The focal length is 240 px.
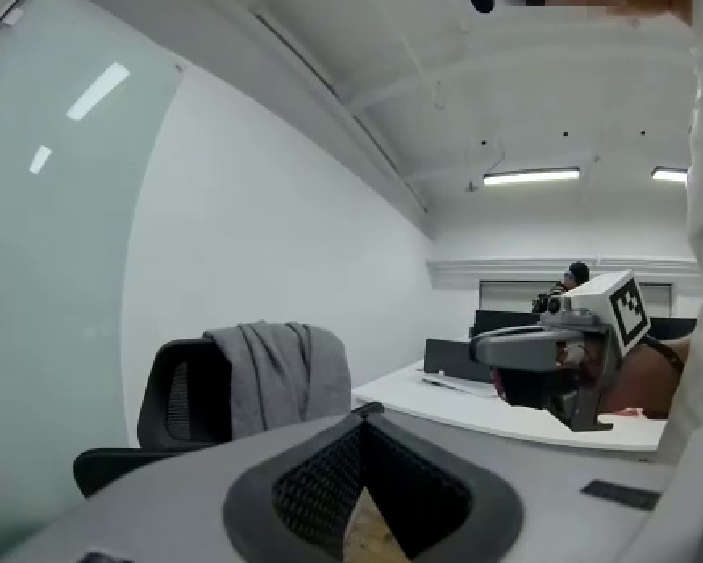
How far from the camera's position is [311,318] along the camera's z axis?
6.876 feet

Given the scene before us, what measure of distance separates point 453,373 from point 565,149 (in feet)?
12.665

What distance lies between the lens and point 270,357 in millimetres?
298

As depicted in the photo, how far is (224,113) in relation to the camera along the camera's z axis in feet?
4.762

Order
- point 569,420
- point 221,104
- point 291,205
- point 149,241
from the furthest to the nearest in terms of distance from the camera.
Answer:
point 291,205 → point 221,104 → point 149,241 → point 569,420

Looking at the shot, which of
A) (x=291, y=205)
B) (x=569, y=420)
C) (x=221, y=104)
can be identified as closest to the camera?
(x=569, y=420)

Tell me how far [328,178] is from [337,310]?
1353 mm

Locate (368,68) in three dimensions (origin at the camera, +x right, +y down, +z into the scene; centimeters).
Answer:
(17.2, -251.0, 234.5)

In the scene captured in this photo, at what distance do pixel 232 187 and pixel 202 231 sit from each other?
0.390 metres

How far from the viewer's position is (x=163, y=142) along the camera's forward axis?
44.22 inches

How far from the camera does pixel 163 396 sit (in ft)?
1.018

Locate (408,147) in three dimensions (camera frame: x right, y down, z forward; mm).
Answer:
(918, -2205, 3652)

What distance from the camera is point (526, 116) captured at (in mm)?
2428

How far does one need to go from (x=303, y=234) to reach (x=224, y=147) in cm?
92.6

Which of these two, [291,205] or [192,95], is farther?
[291,205]

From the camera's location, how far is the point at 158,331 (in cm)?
112.6

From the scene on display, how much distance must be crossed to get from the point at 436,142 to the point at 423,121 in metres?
0.510

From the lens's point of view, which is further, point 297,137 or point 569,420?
point 297,137

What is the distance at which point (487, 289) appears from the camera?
4639 millimetres

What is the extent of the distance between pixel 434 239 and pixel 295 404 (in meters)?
5.282

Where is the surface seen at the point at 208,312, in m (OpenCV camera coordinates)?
(-0.877, 0.183, 1.378)

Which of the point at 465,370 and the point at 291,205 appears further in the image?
the point at 291,205

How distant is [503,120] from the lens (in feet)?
8.565
